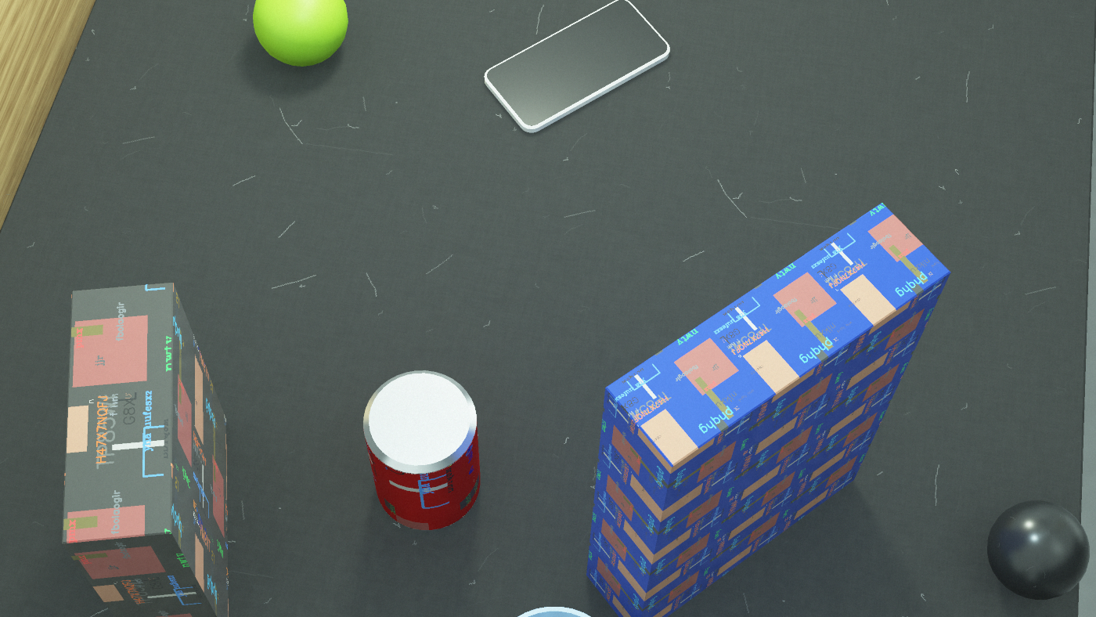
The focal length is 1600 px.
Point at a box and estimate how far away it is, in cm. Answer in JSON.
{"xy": [755, 415], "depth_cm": 85.3}
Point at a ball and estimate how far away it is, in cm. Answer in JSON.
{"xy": [1038, 550], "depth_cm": 105.6}
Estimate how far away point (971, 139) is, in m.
1.289
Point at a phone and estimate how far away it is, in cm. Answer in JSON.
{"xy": [576, 65], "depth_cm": 130.9}
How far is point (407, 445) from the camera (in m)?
1.035
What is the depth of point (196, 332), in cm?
119.7
